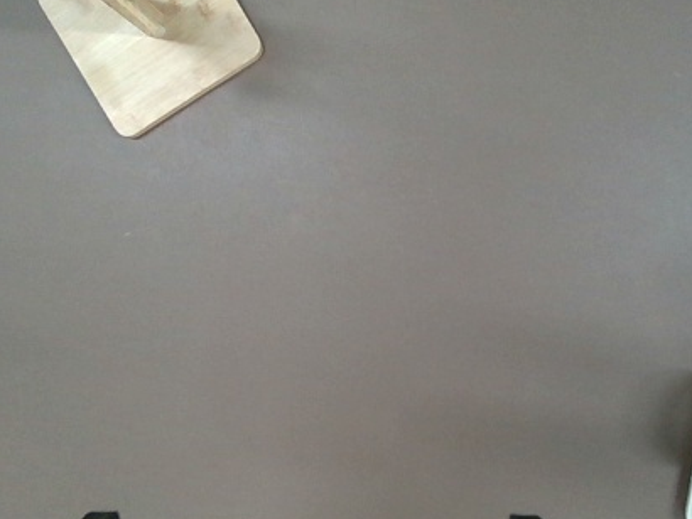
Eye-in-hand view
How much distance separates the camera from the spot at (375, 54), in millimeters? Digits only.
620
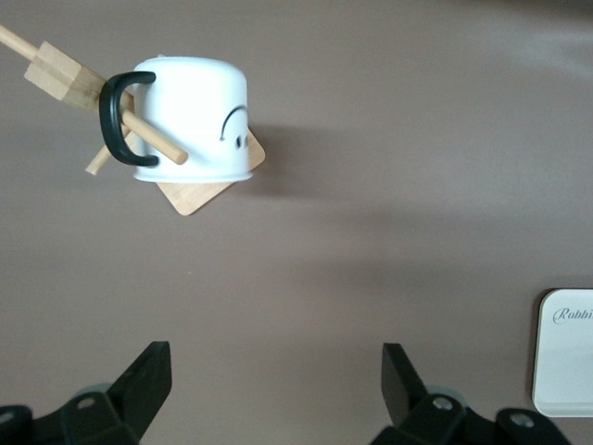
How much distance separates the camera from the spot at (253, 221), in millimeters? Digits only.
564
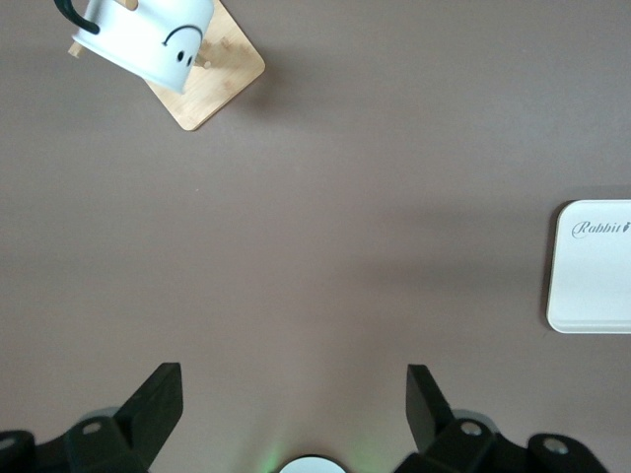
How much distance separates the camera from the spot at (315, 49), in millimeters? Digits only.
566
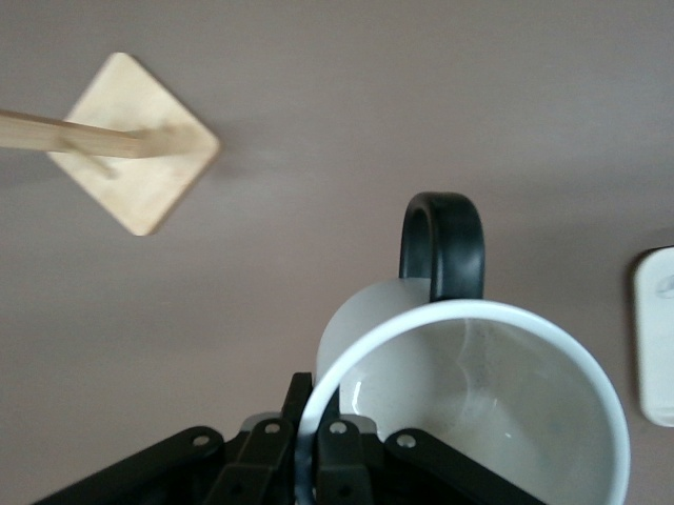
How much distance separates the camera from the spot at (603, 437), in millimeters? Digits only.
128
